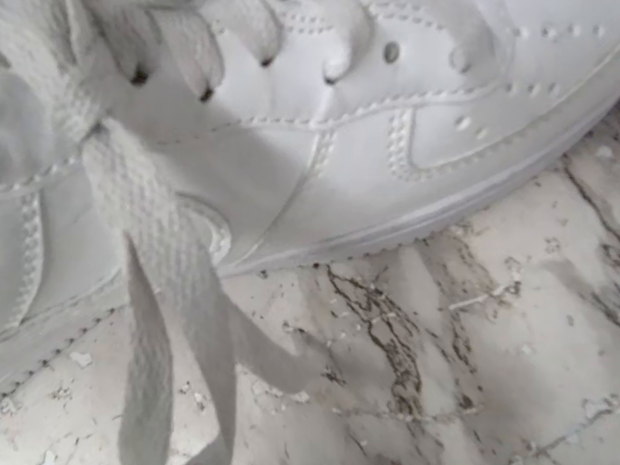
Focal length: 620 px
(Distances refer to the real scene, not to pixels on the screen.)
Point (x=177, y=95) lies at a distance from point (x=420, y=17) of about 0.052 meters.
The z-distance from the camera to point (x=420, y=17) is 0.128 meters.
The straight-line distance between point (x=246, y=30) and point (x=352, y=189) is 0.045 meters.
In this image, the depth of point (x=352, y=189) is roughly 0.141 meters.
